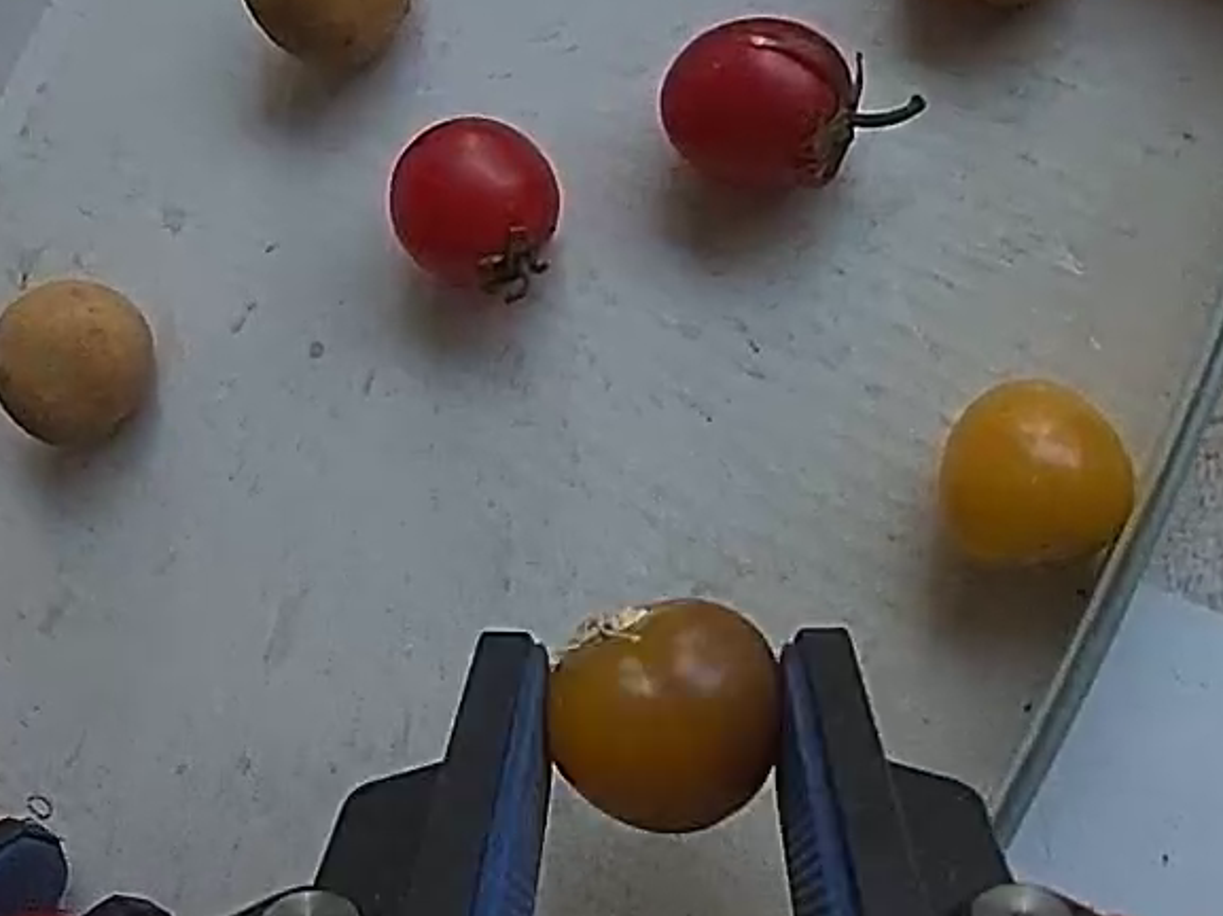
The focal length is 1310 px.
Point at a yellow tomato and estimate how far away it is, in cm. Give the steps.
Location: (1033, 484)
Opposite edges: (1036, 380), (1036, 562)
Size in the image = 562 - 380 = 182 px
Physical size ≈ 2.0 cm
Depth = focal length × physical size / size in the image = 1310 × 2.0 / 182 = 14.4 cm
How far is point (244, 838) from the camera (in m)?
0.17
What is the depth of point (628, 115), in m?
0.18
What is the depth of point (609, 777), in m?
0.11
